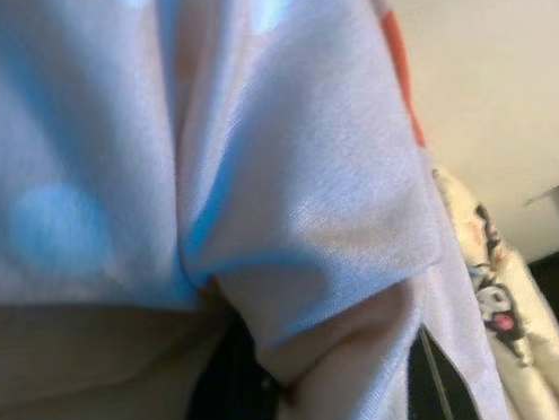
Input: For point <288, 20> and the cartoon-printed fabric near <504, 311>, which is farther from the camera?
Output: cartoon-printed fabric near <504, 311>
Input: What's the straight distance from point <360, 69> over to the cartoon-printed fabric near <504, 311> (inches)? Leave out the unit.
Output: 39.8
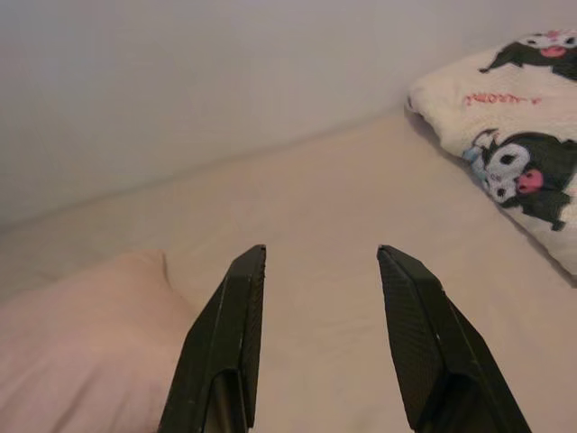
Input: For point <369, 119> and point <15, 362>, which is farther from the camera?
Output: point <369, 119>
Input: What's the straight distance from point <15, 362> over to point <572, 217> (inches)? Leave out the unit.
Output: 27.2
